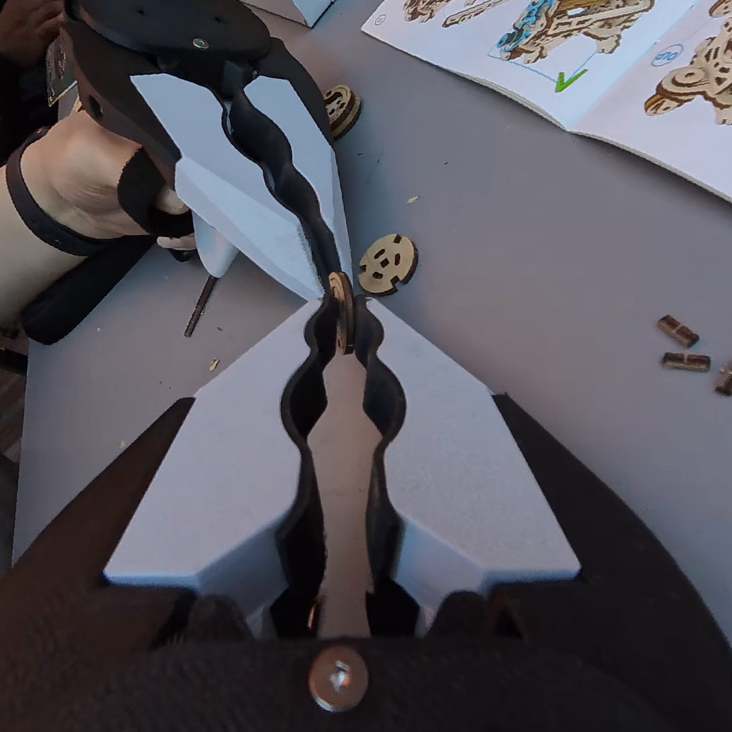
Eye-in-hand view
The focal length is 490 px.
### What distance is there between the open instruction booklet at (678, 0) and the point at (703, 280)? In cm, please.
roughly 9.4 cm

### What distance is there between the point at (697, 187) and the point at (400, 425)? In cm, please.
roughly 10.6 cm

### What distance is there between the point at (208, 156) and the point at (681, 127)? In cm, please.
roughly 13.6 cm

